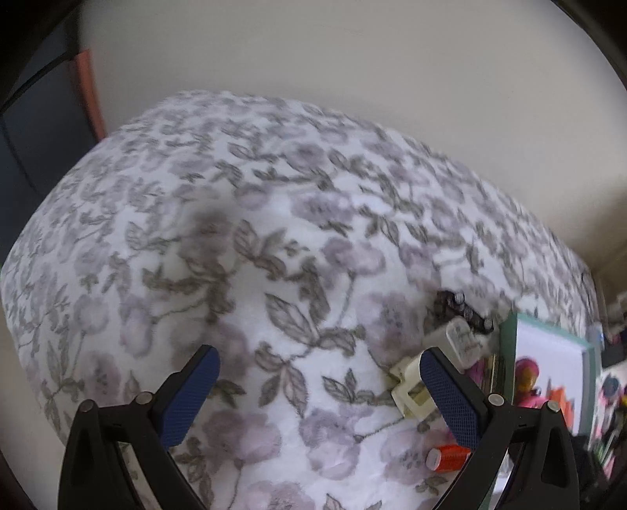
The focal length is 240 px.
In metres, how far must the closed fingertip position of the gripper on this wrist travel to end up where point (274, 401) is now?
0.083

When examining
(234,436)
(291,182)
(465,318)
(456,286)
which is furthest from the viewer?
(291,182)

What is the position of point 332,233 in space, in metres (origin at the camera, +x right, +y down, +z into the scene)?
(0.016, -0.045, 0.252)

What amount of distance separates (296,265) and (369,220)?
0.104 m

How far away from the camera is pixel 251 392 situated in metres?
0.171

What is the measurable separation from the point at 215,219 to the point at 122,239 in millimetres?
128

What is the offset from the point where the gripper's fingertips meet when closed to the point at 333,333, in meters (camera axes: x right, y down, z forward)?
(0.014, 0.015, 0.072)

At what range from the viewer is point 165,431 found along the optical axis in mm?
54

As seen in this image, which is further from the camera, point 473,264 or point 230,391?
point 473,264

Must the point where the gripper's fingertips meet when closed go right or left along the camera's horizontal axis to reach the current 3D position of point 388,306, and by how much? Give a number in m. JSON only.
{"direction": "right", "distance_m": 0.067}

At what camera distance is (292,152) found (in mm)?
318

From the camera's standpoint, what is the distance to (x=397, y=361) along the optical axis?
7.75 inches

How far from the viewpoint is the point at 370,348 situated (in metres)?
0.201

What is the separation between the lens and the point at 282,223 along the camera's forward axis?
251mm

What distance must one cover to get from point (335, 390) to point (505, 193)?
19.49 inches

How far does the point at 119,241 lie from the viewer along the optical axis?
0.218 m

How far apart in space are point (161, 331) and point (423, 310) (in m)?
0.251

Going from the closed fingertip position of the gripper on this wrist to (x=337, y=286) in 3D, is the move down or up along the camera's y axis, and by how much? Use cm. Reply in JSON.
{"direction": "up", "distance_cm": 2.5}

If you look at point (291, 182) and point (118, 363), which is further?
point (291, 182)

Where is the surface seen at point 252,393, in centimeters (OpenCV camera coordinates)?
(-5.2, 9.3, 17.1)

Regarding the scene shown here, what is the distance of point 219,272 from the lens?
0.710 ft

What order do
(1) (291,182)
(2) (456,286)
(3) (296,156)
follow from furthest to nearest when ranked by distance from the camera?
(3) (296,156) > (1) (291,182) > (2) (456,286)

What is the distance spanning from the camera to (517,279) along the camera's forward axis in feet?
0.837

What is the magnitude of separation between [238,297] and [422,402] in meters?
0.179

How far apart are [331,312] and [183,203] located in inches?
8.57

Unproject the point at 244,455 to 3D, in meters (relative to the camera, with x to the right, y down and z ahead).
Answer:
(-0.057, 0.141, 0.144)
